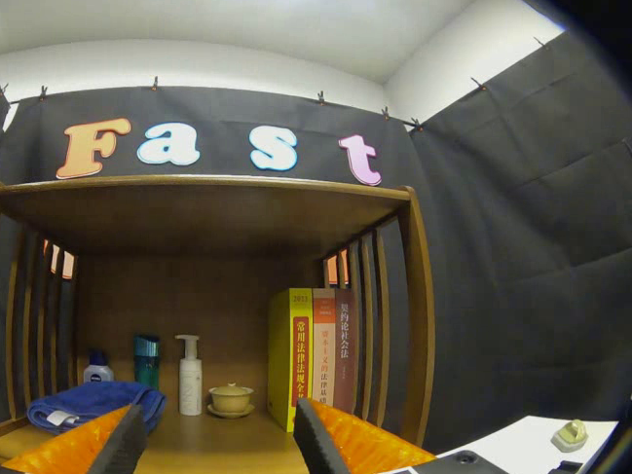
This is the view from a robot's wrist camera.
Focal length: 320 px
Determine whether the wooden cabinet near (196, 309) is located at a distance greater than 100 cm from the camera.
Answer: nope
Checking: how far is the teal bottle near (146, 359) from my camera right now? (in cm)
Answer: It's 49.6 cm away.
Give an estimate of the distance between the countertop near (211, 458) and the small dark-capped white jar near (96, 367). (in cm)
Answer: I'd say 33.1 cm.
the depth at the white pump bottle near (190, 375)? (in cm)
Answer: I'd estimate 52.2 cm.
Between the saucer near (230, 413) and the spot at (350, 102), which is at greater depth?
Answer: The spot at (350, 102) is the more distant one.
How far is the small dark-capped white jar near (96, 367) from where the picture was taken? (in cm)
Answer: It's roughly 45.3 cm from the lens.
Could you tell me how far apart the spot at (316, 274) and the wooden cabinet near (196, 309) really are? (in cm)
Answer: Just about 28.7 cm.
